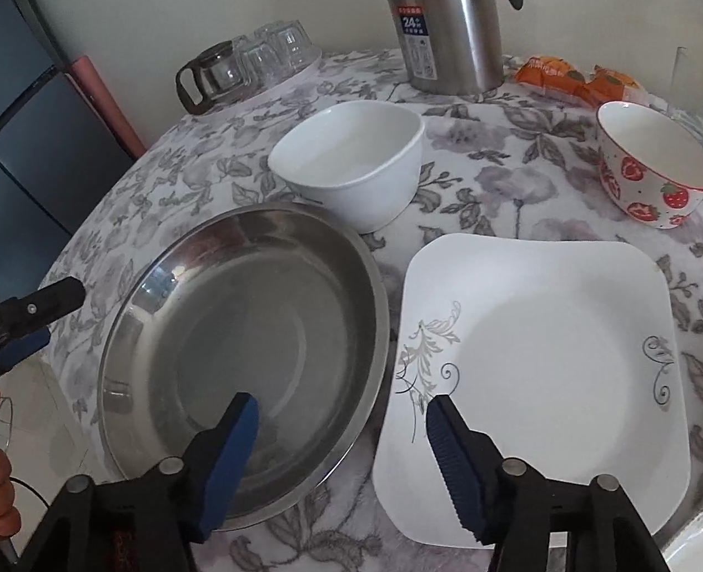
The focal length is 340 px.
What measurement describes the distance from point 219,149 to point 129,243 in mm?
182

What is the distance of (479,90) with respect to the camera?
342 mm

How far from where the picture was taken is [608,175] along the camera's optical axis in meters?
0.199

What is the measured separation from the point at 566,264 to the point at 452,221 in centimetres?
9.3

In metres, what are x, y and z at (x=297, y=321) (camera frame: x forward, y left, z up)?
(0.233, 0.037, -0.024)

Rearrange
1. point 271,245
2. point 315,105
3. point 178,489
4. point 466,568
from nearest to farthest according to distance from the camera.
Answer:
point 178,489
point 466,568
point 271,245
point 315,105

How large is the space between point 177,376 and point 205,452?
0.189 meters

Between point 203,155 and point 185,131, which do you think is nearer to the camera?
point 203,155

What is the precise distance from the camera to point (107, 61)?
858 millimetres

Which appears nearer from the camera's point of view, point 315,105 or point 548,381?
point 548,381

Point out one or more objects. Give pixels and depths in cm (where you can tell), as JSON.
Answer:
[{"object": "steel thermos", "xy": [444, 1]}, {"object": "strawberry bowl", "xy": [658, 173]}, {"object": "square white plate", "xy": [538, 362], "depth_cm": 16.7}, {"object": "white square bowl", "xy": [350, 168], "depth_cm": 30.9}, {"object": "wide steel basin", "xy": [244, 346], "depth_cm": 23.3}]

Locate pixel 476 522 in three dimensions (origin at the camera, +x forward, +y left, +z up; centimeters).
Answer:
(6.3, -3.1, -5.6)

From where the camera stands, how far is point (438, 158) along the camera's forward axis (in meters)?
0.289

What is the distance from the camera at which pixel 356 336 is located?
0.213 metres

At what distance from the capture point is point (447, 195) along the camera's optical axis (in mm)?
261

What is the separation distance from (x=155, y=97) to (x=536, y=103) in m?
1.215

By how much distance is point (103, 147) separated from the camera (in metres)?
1.074

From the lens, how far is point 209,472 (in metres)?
0.069
